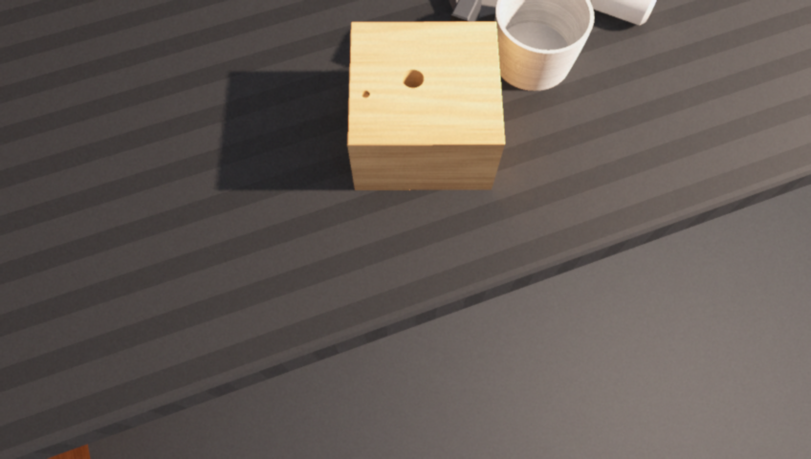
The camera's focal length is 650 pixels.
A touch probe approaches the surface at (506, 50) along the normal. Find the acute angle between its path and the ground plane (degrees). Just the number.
4

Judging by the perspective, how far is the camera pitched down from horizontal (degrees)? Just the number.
68

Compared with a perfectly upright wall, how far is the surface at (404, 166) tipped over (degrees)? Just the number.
0

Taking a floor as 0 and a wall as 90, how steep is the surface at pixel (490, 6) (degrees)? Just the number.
0

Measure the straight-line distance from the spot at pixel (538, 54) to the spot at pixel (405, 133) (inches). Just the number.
4

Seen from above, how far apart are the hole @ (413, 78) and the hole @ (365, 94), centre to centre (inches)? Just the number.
1

